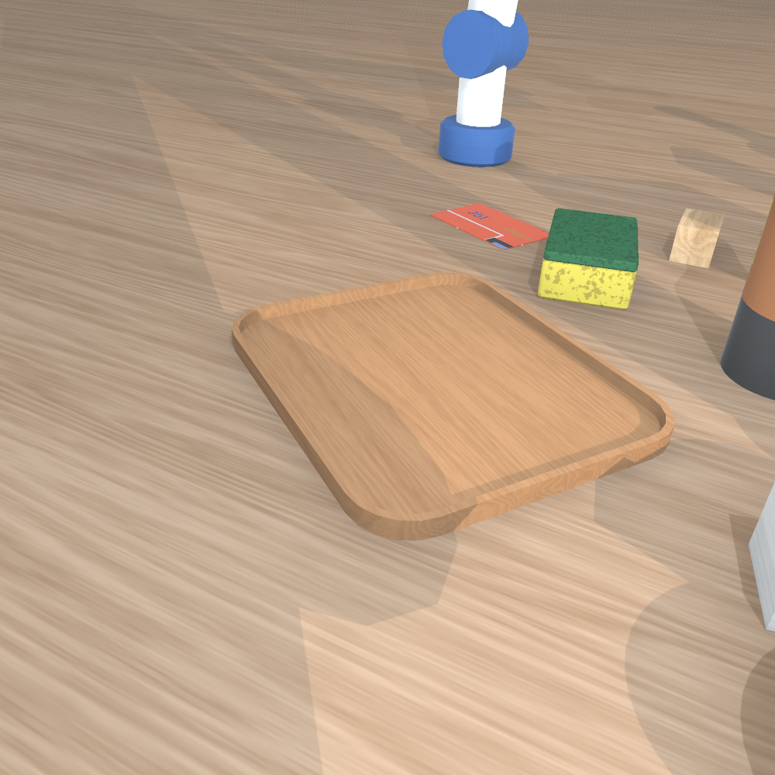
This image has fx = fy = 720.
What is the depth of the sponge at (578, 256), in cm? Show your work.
True size ≈ 5.5 cm
Opposite edges: (544, 251), (638, 265)
Size in pixels = √((638 - 544)² + (265 - 251)²) = 95 px
Distance = focal length × true size / size in pixels = 720 × 5.5 / 95 = 41.7 cm
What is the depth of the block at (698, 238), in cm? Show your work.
True size ≈ 2.6 cm
Opposite edges: (677, 232), (716, 243)
Size in pixels = √((716 - 677)² + (243 - 232)²) = 41 px
Distance = focal length × true size / size in pixels = 720 × 2.6 / 41 = 45.7 cm
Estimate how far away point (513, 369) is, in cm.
37.5
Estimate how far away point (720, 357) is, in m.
0.40
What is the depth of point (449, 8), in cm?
201.3
